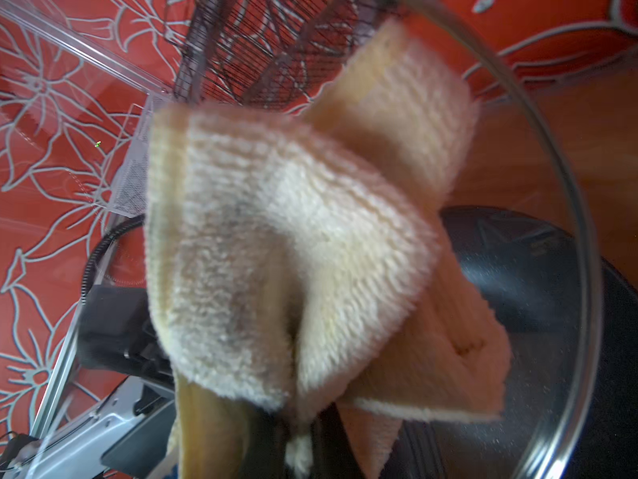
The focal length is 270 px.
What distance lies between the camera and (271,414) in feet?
0.238

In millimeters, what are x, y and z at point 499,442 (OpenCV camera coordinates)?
(184, 194, 296)

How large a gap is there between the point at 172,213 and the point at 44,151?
30.98 inches

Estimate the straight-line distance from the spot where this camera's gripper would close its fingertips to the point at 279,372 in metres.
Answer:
0.027

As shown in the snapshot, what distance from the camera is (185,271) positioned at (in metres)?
0.059

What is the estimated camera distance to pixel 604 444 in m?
0.238

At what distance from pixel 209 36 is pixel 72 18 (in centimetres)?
34.7

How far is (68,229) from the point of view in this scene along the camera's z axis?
1.903ft

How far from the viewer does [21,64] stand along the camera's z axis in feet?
1.711

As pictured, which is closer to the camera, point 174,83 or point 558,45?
point 558,45

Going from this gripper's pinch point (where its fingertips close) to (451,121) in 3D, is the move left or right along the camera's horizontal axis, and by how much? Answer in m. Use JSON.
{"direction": "right", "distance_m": 0.034}

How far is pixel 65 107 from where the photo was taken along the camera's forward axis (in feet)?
1.859

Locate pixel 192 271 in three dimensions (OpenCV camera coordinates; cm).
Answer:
(-2.9, 0.7, 5.9)

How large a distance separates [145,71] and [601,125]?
0.833m

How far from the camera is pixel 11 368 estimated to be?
1.756ft

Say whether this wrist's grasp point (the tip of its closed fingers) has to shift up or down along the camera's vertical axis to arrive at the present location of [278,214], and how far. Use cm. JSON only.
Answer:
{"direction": "up", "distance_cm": 5.4}

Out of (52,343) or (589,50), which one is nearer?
(589,50)

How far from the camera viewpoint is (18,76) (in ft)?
1.704

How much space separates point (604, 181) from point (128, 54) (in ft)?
2.787

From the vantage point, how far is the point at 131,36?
508mm

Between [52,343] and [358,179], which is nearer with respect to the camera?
[358,179]

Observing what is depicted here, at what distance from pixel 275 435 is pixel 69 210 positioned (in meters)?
0.776

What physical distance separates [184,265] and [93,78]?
82.4 centimetres

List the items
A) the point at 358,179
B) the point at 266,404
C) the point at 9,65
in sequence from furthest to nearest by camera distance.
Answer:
the point at 9,65 > the point at 266,404 > the point at 358,179

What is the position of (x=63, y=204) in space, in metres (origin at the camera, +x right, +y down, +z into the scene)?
(-0.590, -0.075, 0.573)

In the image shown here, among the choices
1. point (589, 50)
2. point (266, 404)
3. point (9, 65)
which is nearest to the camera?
point (266, 404)

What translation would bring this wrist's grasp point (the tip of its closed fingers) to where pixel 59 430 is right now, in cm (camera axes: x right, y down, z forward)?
(-26.9, 14.0, 17.1)
